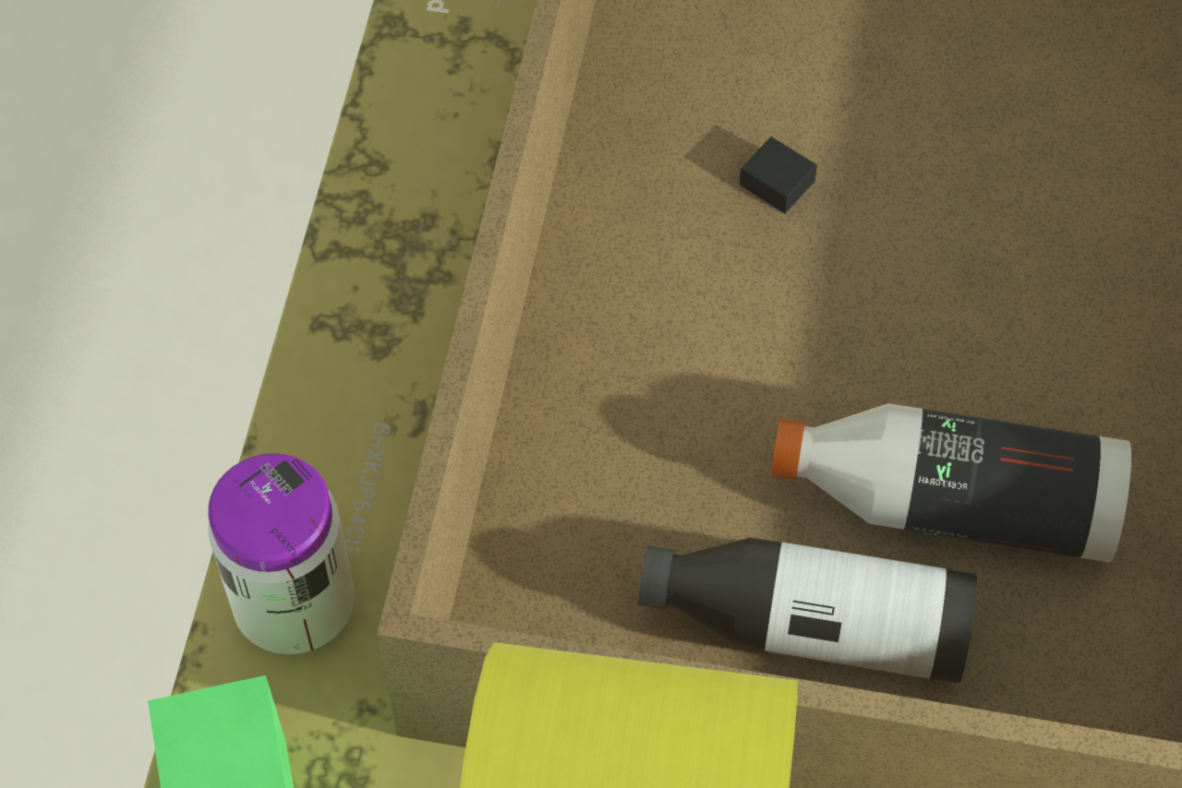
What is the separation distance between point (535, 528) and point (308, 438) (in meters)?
0.132

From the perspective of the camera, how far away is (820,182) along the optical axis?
1.318 m

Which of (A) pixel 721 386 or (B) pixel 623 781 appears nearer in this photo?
(B) pixel 623 781

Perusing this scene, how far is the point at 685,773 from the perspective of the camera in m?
0.697

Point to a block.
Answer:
(777, 174)

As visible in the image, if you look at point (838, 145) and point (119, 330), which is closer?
point (838, 145)

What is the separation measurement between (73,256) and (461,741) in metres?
1.072

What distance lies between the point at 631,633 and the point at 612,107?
329 millimetres

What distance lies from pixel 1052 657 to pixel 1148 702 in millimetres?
51

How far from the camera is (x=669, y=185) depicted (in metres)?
1.317

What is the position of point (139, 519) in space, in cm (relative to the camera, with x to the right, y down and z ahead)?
(-37.7, 10.5, 196.3)

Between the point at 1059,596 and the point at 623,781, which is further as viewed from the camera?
the point at 1059,596

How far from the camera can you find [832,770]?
1.090 meters

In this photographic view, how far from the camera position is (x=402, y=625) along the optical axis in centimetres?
105.3

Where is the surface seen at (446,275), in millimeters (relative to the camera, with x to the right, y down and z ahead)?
(-79, -65, 1291)

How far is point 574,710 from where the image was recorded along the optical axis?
70.8cm

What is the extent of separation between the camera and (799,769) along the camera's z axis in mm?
1096

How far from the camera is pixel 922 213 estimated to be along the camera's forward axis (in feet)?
4.287
